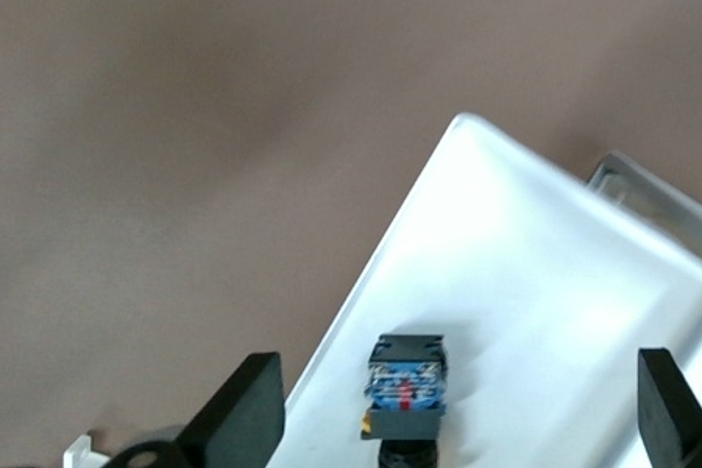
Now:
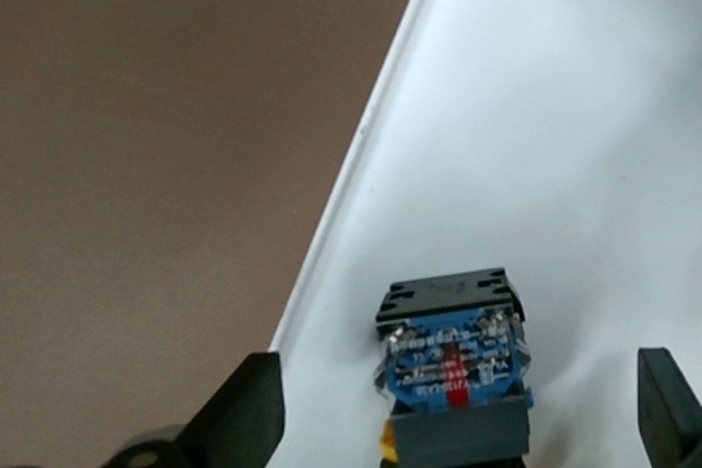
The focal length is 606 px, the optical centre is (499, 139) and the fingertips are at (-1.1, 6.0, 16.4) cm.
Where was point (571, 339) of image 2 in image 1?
[473, 380]
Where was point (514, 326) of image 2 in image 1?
[438, 373]
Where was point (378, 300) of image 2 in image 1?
[371, 344]
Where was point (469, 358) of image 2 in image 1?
[413, 387]
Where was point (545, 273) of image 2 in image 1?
[464, 343]
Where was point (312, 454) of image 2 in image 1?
[324, 420]
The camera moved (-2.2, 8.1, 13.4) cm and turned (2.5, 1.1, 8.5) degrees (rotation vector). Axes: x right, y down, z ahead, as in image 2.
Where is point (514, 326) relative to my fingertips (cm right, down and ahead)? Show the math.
Match in image 1: (438, 373)
Lens distortion: small
Without the rotation = (438, 373) rotated by (-2.5, -1.1, -8.5) degrees = (463, 412)
Disparity in y = 412 - 326 = 86 px
Pixels from centre = 412 - 139 = 273 px
Depth = (focal length * move down - pixels from centre * move ahead) / disparity = (606 * 8.1 - 273 * 13.4) / 86 = (4908.6 - 3658.2) / 86 = 1250.4 / 86 = 14.5 cm
Right of the camera = (x - centre x) * depth / focal length = (514 - 499) * 14.5 / 606 = 0.4 cm
Down from the camera = (y - centre y) * depth / focal length = (326 - 139) * 14.5 / 606 = 4.5 cm
Offset = (right, down, depth) - fingertips = (0.4, 4.5, 14.5) - (-1.1, 6.0, 16.4) = (1.5, -1.5, -1.9) cm
Between the fingers? maybe
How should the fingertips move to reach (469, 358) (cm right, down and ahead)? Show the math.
Match in image 1: (413, 387)
Lens distortion: small
Without the rotation = (413, 387) rotated by (-2.5, -1.1, -8.5) degrees = (440, 430)
Disparity in y = 430 - 358 = 72 px
Pixels from centre = 430 - 139 = 291 px
Depth = (focal length * move down - pixels from centre * move ahead) / disparity = (606 * 8.1 - 291 * 13.4) / 72 = (4908.6 - 3899.4) / 72 = 1009.2 / 72 = 14.0 cm
Right of the camera = (x - centre x) * depth / focal length = (469 - 499) * 14.0 / 606 = -0.7 cm
Down from the camera = (y - centre y) * depth / focal length = (358 - 139) * 14.0 / 606 = 5.1 cm
Offset = (right, down, depth) - fingertips = (-0.7, 5.1, 14.0) - (-1.1, 6.0, 16.4) = (0.4, -0.9, -2.4) cm
Between the fingers? maybe
